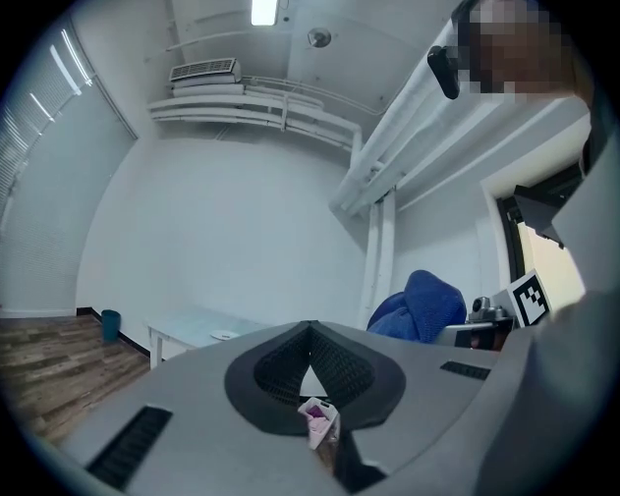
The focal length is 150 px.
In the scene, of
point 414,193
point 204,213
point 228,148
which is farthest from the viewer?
point 228,148

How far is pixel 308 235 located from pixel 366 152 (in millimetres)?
880

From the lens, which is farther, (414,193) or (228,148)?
(228,148)

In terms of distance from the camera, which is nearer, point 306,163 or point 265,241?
point 265,241

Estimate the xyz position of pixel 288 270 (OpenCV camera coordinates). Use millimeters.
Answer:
(-197, 207, 1331)

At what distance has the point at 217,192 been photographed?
1.341 m

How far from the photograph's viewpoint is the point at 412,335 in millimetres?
118

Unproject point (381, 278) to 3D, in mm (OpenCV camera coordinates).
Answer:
(489, 208, 946)

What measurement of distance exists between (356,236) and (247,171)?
1.396 meters

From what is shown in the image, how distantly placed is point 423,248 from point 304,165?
1.501m

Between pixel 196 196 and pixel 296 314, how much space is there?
1.560 m

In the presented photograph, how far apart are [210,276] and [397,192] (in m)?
1.802

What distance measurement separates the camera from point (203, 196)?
1.299m

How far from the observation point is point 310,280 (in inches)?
53.35

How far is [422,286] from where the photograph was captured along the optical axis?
0.159 metres

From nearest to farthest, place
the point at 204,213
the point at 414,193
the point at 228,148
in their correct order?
the point at 414,193, the point at 204,213, the point at 228,148

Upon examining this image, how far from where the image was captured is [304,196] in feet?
5.006

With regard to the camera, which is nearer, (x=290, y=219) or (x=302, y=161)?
(x=290, y=219)

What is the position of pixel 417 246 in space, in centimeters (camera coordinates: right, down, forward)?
(80.6, -1.5, 97.9)

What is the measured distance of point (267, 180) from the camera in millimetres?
1482

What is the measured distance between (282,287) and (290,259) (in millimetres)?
260

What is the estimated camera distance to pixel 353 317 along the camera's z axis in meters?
1.361

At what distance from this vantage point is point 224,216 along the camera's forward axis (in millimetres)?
1307
